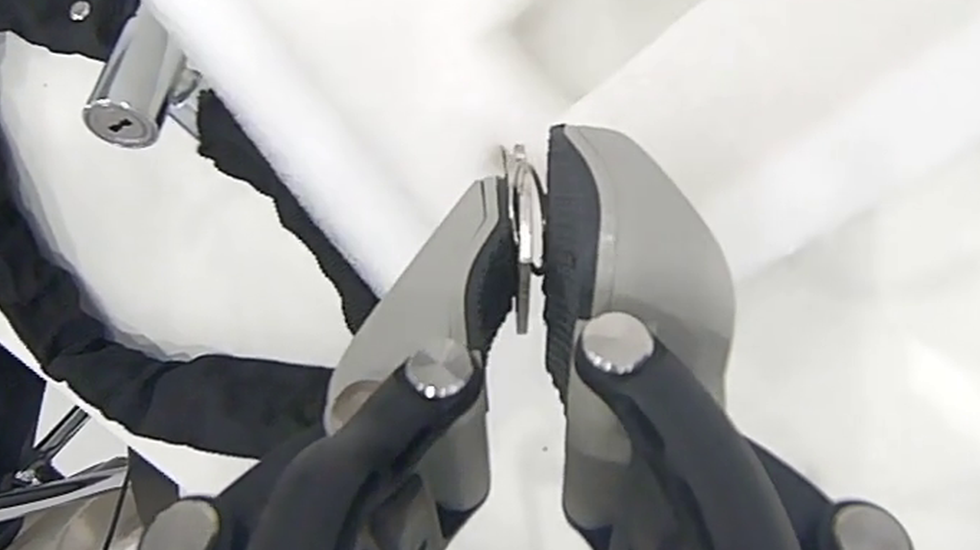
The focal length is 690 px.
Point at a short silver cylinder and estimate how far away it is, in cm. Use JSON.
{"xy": [134, 89], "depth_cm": 17.6}
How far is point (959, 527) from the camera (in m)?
0.178
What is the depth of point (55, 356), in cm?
26.1
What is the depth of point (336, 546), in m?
0.063
